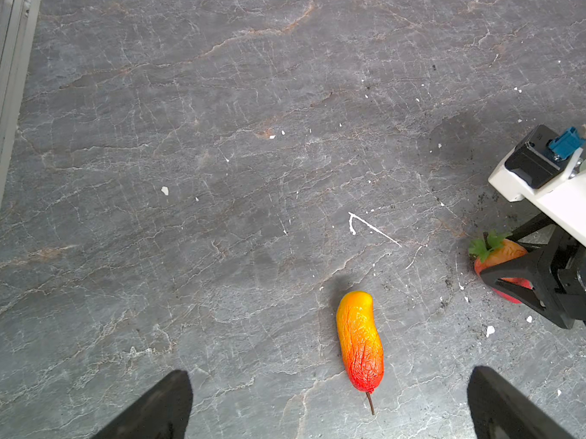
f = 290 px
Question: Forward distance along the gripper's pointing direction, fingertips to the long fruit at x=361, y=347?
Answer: 12.0 cm

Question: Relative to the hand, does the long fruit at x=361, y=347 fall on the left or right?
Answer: right

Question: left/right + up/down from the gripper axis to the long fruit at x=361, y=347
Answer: right by 2.8 cm, down by 11.4 cm

